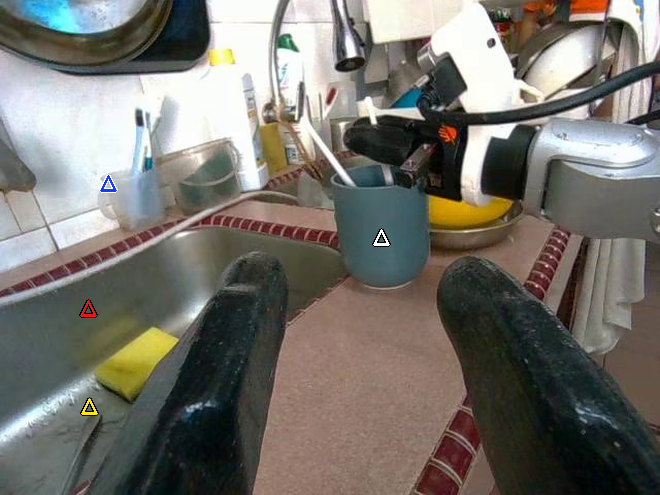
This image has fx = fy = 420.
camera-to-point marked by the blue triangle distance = 22 inches
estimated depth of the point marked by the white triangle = 14 inches
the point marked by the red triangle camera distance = 20 inches
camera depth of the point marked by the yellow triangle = 20 inches
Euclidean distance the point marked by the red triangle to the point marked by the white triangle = 15 inches
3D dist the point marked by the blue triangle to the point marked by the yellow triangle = 11 inches
